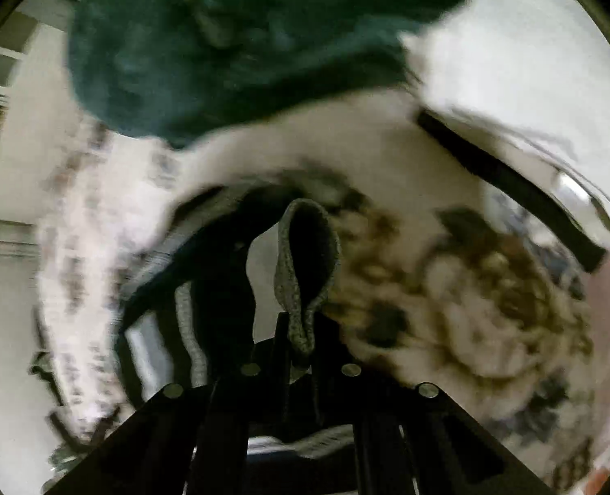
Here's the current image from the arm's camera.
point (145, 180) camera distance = 354 mm
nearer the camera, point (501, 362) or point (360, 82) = Point (501, 362)
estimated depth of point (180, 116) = 301 mm
